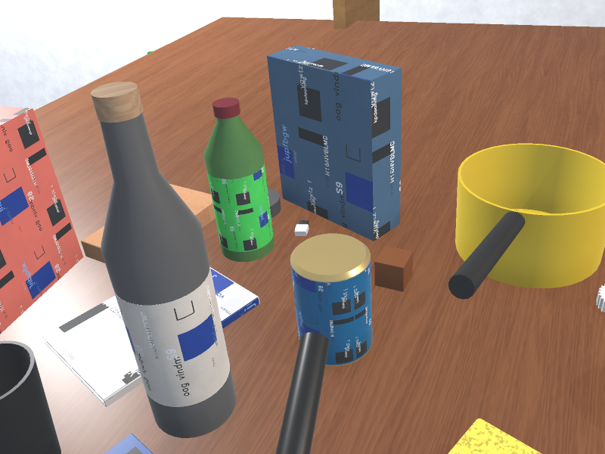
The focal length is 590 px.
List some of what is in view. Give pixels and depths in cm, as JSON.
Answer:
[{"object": "USB stick", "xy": [302, 228], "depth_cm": 77.5}, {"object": "bottle", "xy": [238, 185], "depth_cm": 67.7}, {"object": "pot", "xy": [540, 236], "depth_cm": 61.1}]

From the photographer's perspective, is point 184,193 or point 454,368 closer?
point 454,368

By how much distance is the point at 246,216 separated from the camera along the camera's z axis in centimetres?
70.0

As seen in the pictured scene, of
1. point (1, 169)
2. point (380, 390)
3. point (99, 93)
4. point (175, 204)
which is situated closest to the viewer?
point (99, 93)

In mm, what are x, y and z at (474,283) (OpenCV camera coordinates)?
(138, 45, 476)

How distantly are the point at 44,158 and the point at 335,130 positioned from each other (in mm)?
341

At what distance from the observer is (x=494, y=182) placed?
75.8 cm

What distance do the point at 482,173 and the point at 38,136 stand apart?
1.743 ft

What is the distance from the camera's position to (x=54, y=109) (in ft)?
4.138

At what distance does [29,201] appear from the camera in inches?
26.46

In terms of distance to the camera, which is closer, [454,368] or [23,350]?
[23,350]

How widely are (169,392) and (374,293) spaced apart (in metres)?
0.265

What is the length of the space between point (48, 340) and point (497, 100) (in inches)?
34.27

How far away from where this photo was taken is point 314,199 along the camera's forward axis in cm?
80.3

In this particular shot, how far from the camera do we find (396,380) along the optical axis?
553 millimetres

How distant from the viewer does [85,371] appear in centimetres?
58.3

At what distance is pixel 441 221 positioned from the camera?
2.547 ft

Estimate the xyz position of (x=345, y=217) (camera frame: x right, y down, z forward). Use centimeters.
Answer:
(5.6, -1.2, 76.9)
